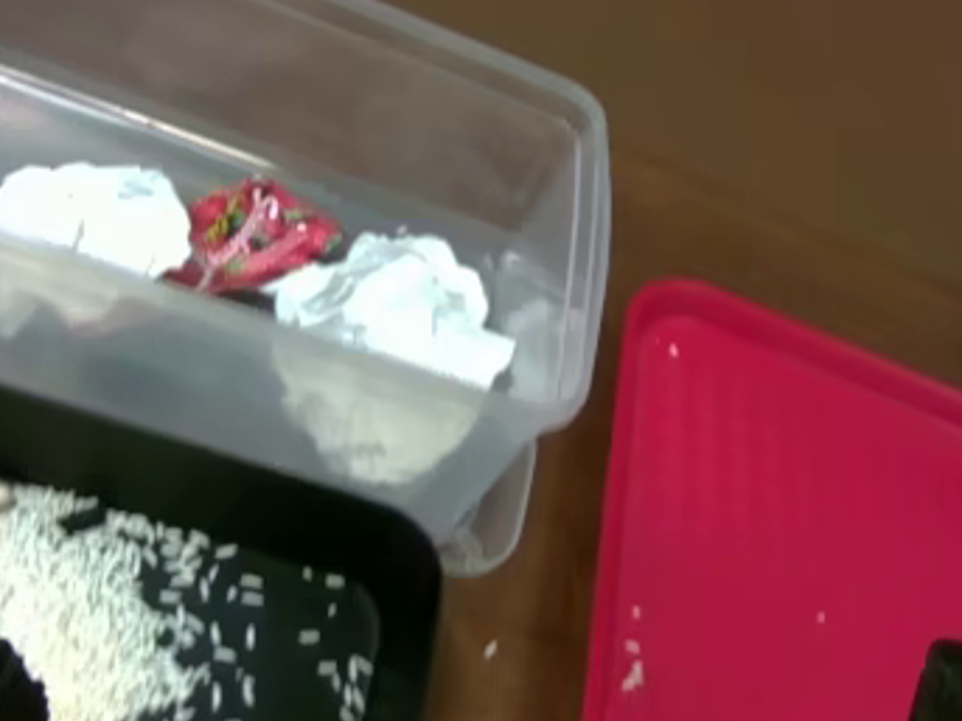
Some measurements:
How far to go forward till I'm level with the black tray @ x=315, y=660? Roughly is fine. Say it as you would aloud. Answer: Sixteen centimetres
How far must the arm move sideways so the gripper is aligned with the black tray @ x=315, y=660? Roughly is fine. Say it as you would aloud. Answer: Left: five centimetres
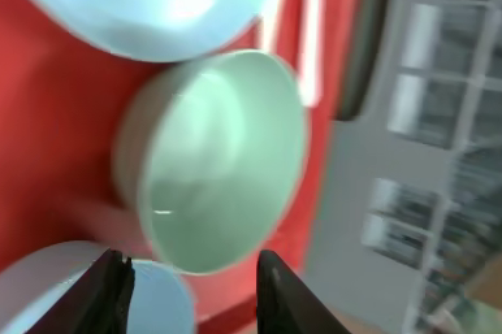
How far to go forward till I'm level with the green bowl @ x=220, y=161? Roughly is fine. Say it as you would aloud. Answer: Fifteen centimetres
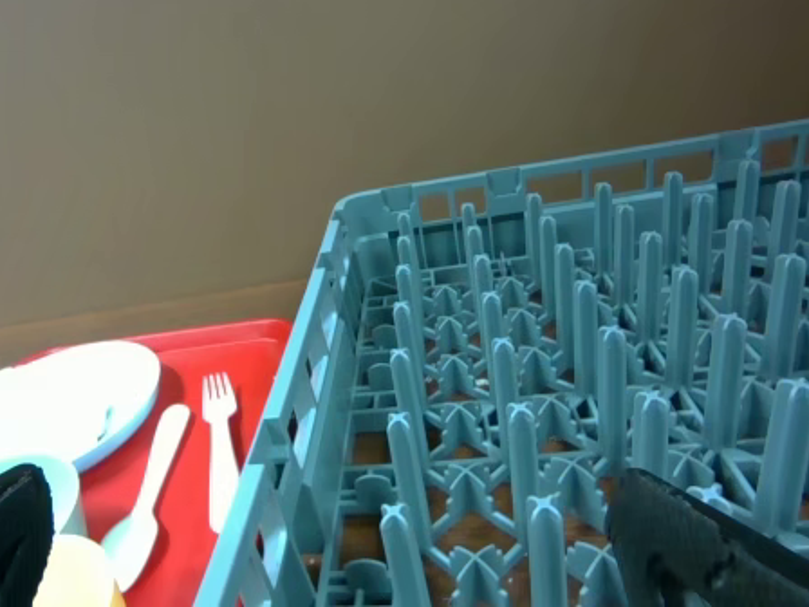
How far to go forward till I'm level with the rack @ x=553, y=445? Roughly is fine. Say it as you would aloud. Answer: Nineteen centimetres
